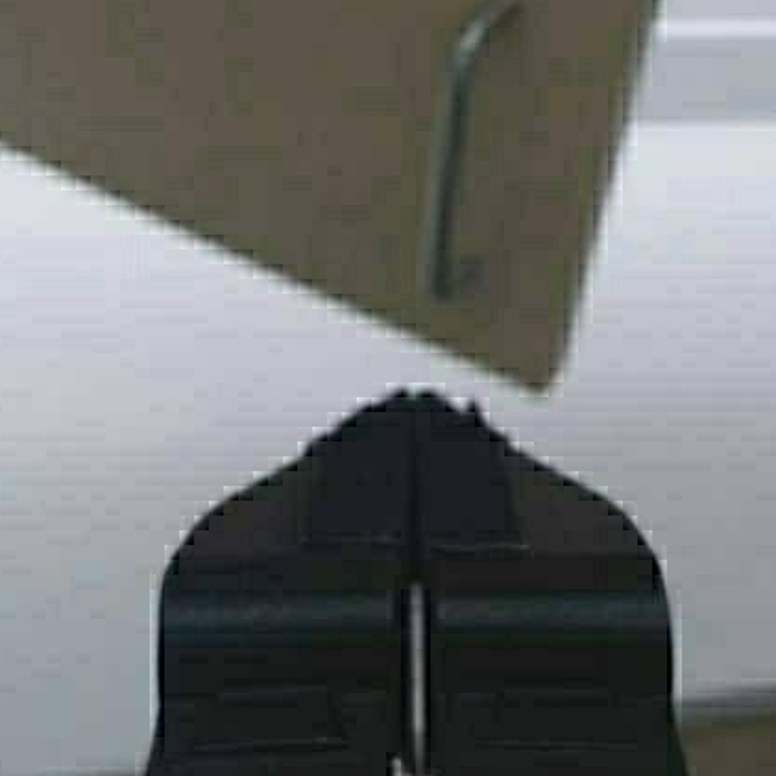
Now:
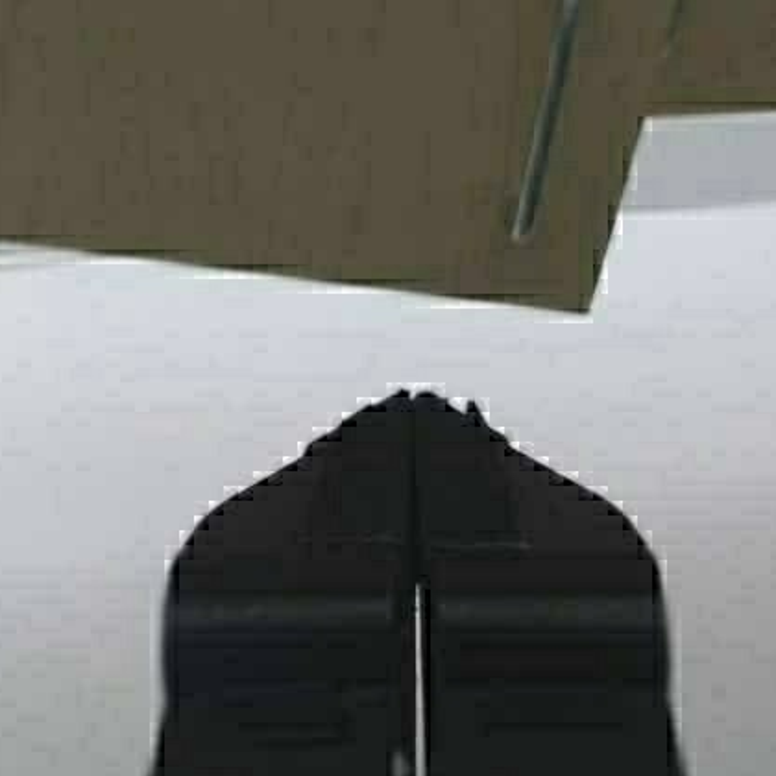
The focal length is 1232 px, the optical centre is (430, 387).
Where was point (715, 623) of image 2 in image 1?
[773, 506]
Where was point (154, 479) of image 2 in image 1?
[265, 350]
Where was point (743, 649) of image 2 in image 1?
out of view
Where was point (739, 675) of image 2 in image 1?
out of view
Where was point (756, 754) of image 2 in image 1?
out of view
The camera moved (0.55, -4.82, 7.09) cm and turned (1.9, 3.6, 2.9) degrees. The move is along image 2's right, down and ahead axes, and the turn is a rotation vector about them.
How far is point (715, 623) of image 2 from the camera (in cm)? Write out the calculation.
Match in image 1: (773, 506)
Lens distortion: small
Corrected for the turn = (773, 506) rotated by (-1.9, -3.6, -2.9) degrees = (698, 530)
Parallax in y = 530 − 623 = -93 px
Pixels from centre = 530 − 387 = 143 px
Depth = (focal length × move down − pixels from centre × move ahead) ÷ parallax = (1232 × (-4.82) − 143 × 7.09) ÷ (-93) = (-5938.24 − 1013.87) ÷ (-93) = -6952.11 ÷ (-93) = 74.8 cm
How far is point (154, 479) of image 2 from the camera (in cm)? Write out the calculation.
Match in image 1: (265, 350)
Lens distortion: small
Corrected for the turn = (265, 350) rotated by (-1.9, -3.6, -2.9) degrees = (185, 401)
Parallax in y = 401 − 479 = -78 px
Pixels from centre = 401 − 387 = 14 px
Depth = (focal length × move down − pixels from centre × move ahead) ÷ parallax = (1232 × (-4.82) − 14 × 7.09) ÷ (-78) = (-5938.24 − 99.26) ÷ (-78) = -6037.5 ÷ (-78) = 77.4 cm
